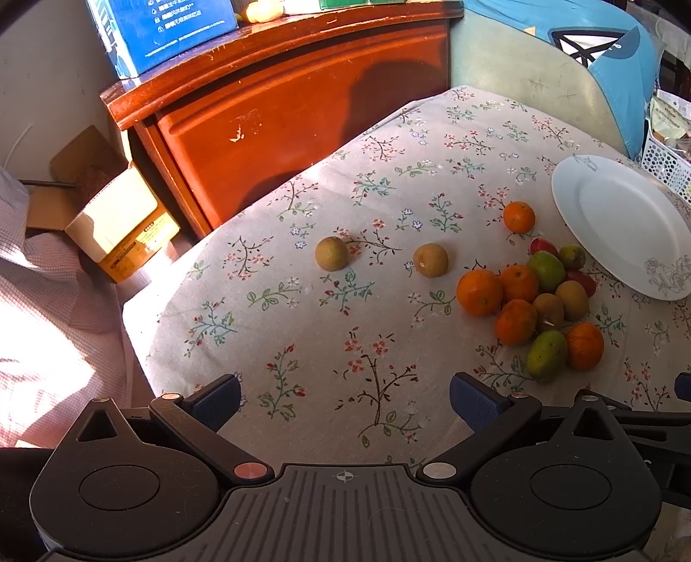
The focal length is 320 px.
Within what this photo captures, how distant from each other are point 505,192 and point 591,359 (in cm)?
19.1

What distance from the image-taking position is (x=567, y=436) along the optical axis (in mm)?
64

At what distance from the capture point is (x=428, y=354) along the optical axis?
212mm

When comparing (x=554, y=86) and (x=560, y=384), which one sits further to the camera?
(x=554, y=86)

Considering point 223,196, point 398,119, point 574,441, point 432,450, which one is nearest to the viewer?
point 574,441

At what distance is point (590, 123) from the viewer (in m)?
0.312

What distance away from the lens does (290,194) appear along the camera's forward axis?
12.77 inches

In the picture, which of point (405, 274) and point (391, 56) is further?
point (391, 56)

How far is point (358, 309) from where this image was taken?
23.9cm

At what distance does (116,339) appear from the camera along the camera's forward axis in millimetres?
383

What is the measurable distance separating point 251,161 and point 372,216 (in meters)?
0.142

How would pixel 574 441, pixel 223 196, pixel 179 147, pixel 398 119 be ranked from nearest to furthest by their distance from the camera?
pixel 574 441, pixel 179 147, pixel 223 196, pixel 398 119

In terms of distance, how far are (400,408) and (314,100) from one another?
31.9cm

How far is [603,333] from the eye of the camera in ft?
0.635

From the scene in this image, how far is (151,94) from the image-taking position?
183 millimetres

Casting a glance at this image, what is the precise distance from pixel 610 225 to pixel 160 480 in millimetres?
380

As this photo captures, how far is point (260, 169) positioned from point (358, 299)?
0.619ft

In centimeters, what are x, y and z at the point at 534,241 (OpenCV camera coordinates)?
(16.1, -4.9, 23.9)

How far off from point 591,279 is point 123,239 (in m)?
0.539

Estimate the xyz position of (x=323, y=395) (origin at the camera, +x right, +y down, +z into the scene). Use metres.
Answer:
(-0.015, 0.063, 0.204)

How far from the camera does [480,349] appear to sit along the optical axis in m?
0.208

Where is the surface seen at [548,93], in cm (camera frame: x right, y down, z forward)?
(29.8, -30.3, 33.5)

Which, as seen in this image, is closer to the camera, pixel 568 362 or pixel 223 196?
pixel 568 362
